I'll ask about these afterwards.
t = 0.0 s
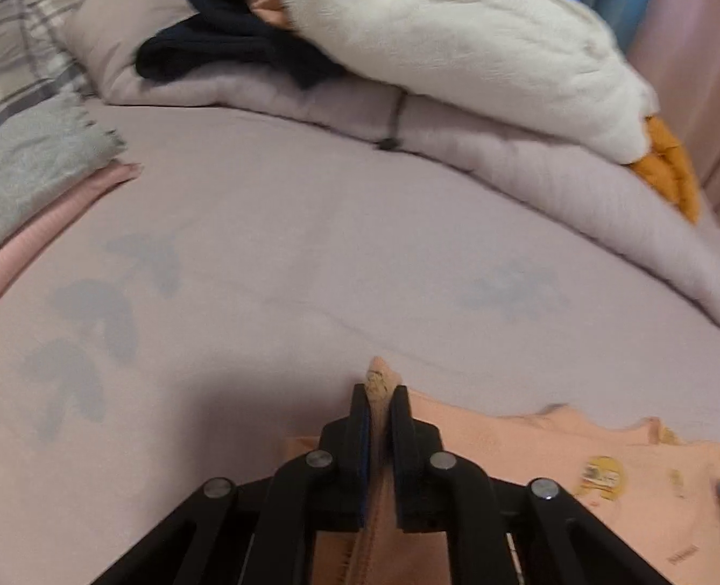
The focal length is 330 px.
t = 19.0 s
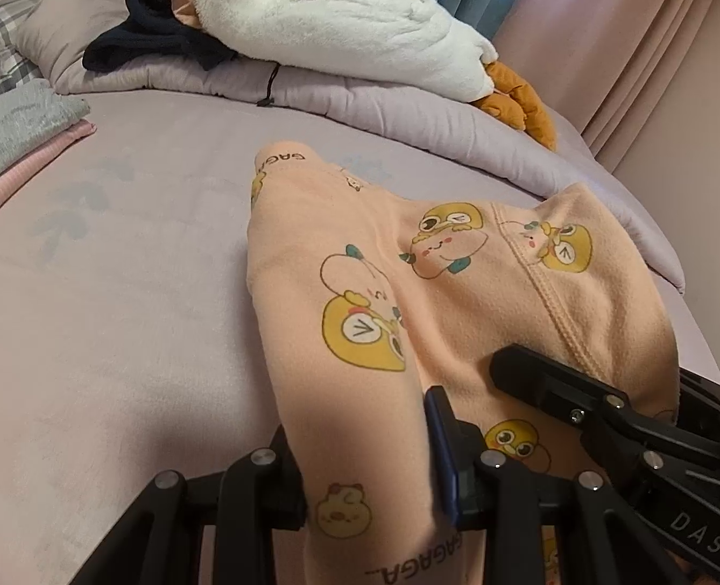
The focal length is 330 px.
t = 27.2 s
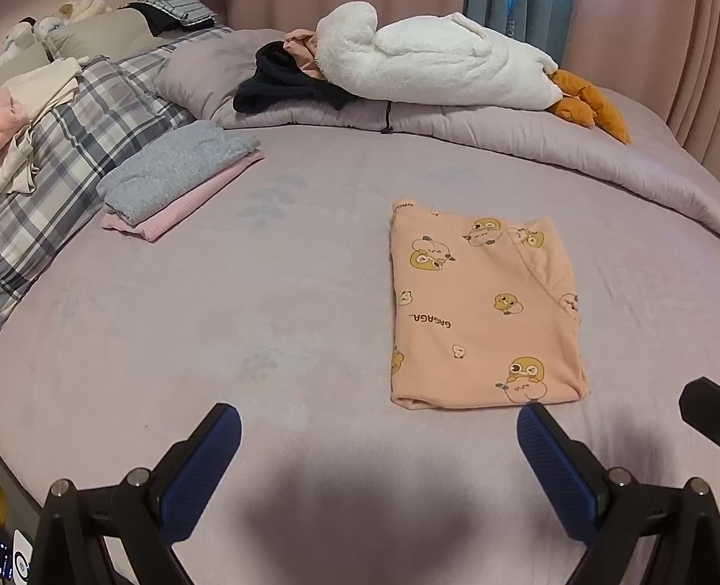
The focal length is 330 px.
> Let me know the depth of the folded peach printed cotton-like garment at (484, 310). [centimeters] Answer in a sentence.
It's 25.7 cm away.
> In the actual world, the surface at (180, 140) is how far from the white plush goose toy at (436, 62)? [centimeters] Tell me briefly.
Roughly 39.2 cm in a straight line.
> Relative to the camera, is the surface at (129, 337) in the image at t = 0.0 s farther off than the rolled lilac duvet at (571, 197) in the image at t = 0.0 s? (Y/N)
N
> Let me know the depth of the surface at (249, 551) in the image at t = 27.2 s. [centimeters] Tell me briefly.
14.5 cm.
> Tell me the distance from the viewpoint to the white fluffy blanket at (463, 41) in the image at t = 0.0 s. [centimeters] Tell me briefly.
Somewhere near 18.3 cm.
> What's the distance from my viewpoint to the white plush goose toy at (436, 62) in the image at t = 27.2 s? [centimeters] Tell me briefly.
Maybe 40.7 cm.
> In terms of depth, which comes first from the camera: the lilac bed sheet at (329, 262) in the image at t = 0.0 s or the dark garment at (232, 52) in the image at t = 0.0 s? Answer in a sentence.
The nearer one is the lilac bed sheet.
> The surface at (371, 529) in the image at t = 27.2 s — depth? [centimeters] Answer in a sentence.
It's roughly 15.9 cm from the lens.
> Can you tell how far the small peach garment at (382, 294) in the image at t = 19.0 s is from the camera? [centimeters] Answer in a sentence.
The camera is 11.6 cm from the small peach garment at (382, 294) in the image at t = 19.0 s.
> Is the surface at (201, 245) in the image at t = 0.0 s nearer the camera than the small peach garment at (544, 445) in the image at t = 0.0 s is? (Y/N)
N
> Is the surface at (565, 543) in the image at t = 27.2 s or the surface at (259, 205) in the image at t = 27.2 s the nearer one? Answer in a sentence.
That would be the surface at (565, 543) in the image at t = 27.2 s.
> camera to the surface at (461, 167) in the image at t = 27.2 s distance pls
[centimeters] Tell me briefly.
About 44.6 cm.
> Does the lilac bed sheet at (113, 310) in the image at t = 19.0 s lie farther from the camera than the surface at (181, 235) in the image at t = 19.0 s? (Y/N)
N
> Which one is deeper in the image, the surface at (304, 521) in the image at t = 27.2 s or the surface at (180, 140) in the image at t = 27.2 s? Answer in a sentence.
The surface at (180, 140) in the image at t = 27.2 s is deeper.
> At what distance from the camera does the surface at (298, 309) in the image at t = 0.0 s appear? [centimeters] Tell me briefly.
Roughly 16.8 cm.
